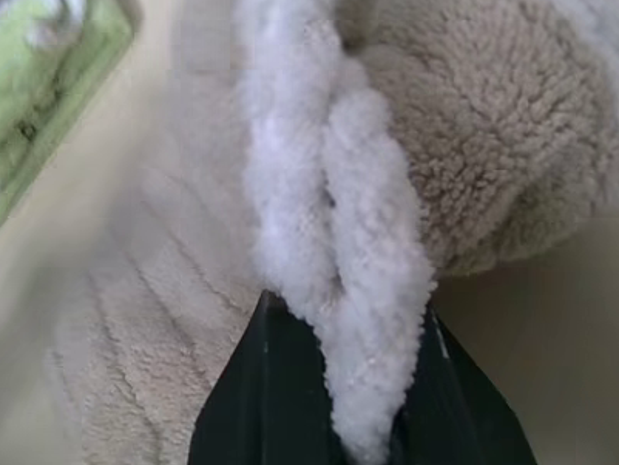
- From this vantage point, how far off is the white edging near (328, 183)? No need to be exact.
- about 7 cm
- Taking depth into account, what's the distance between the point at (536, 162) and the white edging near (328, 183)? No need to be exact.
- about 3 cm
- How much is the distance from the point at (470, 234) to the point at (601, 130)? No need to be exact.
- about 2 cm
